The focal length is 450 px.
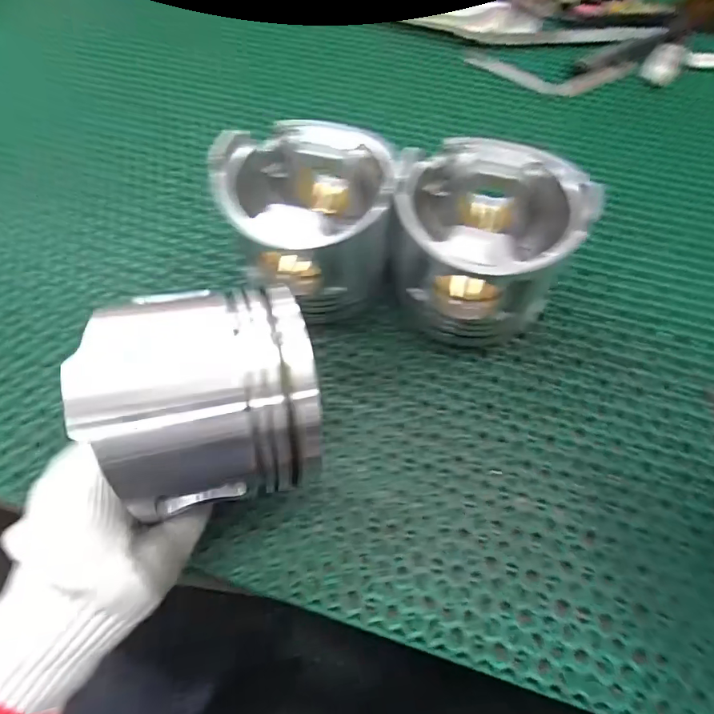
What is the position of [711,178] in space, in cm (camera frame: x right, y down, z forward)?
(32.2, -16.2, 41.2)

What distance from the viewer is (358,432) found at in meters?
0.30

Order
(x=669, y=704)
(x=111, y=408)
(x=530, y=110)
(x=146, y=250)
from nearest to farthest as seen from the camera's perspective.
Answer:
(x=111, y=408)
(x=669, y=704)
(x=146, y=250)
(x=530, y=110)

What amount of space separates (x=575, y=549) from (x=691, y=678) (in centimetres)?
7.8

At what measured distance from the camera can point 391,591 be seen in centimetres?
25.8

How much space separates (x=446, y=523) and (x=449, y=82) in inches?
17.12

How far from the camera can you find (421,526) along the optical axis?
0.903 ft

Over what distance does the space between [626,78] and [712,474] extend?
1.288 feet

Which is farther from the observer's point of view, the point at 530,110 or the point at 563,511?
the point at 530,110

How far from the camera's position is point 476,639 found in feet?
0.81

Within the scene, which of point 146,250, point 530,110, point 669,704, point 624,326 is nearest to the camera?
point 669,704

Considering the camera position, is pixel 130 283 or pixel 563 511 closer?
pixel 563 511

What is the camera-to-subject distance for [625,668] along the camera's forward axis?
24.0 centimetres

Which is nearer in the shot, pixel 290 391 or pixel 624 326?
pixel 290 391

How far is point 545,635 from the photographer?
0.25 m

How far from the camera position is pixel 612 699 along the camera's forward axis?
9.22 inches

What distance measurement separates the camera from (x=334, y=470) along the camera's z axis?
0.952 ft

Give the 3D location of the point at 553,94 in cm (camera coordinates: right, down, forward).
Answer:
(19.7, -26.3, 45.6)

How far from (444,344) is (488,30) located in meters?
0.38

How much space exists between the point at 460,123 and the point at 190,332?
1.218ft

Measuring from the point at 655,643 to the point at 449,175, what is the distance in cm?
30.0

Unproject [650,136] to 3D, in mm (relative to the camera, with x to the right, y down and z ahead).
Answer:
(278, -209, 429)

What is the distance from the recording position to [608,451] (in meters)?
0.29
